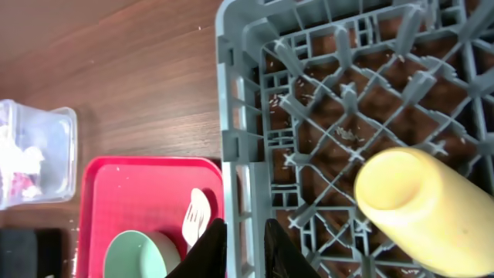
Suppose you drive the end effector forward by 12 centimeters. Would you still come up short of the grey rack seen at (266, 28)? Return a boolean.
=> true
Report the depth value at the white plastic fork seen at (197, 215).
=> 34.0 centimeters
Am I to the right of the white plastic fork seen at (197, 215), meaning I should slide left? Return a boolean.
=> true
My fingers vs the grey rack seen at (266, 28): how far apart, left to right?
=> 2.4 centimeters to the right
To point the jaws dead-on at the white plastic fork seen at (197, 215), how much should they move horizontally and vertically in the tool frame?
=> 6.5 centimeters to the left, 16.5 centimeters down
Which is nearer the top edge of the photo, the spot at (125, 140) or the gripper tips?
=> the spot at (125, 140)
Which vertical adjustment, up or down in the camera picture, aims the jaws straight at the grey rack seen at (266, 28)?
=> up
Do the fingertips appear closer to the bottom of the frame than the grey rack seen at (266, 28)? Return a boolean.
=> true
